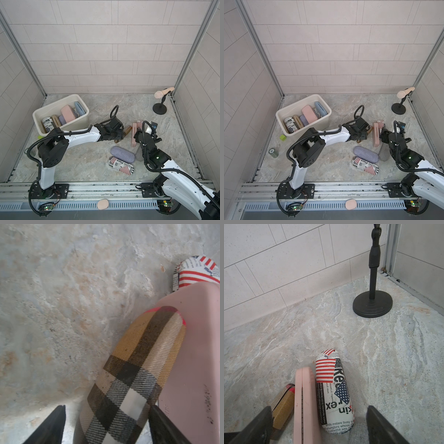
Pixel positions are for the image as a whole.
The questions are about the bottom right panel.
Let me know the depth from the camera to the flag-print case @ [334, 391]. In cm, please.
22.7 cm
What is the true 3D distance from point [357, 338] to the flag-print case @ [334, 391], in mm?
160 mm
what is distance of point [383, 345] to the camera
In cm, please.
31.9 cm
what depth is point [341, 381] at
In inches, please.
9.3 in
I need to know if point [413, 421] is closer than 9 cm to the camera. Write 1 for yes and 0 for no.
0
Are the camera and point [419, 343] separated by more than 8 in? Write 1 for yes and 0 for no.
1
